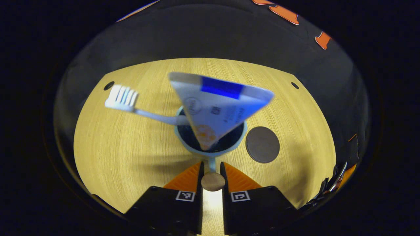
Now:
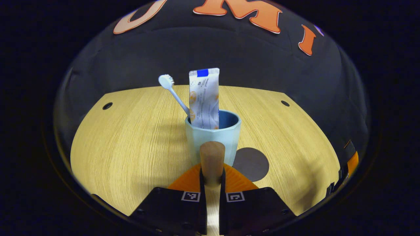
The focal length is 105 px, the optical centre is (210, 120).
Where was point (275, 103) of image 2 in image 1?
[286, 84]
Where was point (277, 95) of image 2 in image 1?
[288, 76]
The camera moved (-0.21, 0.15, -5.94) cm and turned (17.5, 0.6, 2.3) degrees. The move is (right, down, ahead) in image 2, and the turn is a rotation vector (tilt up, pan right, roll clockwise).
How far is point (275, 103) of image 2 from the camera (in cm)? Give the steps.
Same point in image 1: (286, 84)
Lens distortion: too large to triangulate
Depth by eye ≈ 45.9 cm
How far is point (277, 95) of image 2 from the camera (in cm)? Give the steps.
Same point in image 1: (288, 76)
Lens distortion: too large to triangulate
Depth by eye ≈ 54.8 cm
